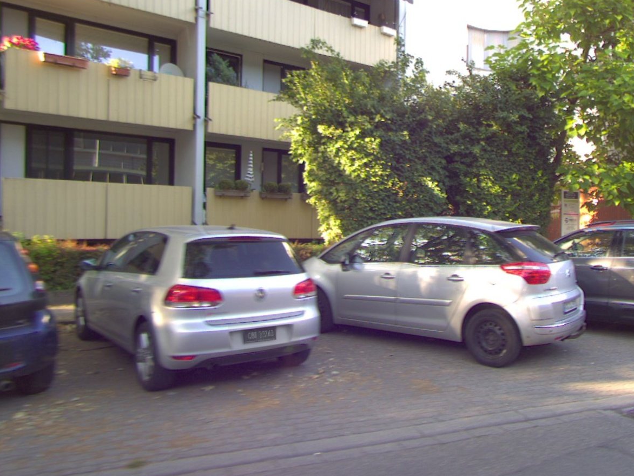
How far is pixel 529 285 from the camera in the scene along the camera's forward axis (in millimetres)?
5708

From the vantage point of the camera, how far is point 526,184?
12.6 meters

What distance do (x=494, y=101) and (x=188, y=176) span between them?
8.19 meters

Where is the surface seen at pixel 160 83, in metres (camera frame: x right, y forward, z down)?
(-3.93, 14.00, -3.79)

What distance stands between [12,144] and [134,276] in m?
10.8

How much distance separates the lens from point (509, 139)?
39.7ft

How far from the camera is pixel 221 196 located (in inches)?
589

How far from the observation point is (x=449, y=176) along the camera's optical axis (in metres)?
12.5

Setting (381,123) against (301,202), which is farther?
(301,202)

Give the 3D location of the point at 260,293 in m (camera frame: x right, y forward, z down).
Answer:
(-0.52, 5.16, 0.50)

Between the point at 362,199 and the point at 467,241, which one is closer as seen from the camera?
the point at 467,241

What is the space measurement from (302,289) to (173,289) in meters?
1.27

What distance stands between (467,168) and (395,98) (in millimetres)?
2359

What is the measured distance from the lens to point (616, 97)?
10.3 meters

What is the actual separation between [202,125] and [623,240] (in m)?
12.1

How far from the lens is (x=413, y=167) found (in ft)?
38.3

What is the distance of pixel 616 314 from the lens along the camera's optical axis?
843 cm

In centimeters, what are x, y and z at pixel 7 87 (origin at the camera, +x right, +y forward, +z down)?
(-671, 1237, -316)

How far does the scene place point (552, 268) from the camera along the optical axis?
5968 mm

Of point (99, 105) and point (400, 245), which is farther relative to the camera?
point (99, 105)

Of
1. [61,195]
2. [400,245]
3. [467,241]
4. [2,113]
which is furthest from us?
[2,113]

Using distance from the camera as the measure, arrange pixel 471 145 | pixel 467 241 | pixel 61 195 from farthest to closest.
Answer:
pixel 61 195
pixel 471 145
pixel 467 241

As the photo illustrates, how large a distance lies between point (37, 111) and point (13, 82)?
1.89 m
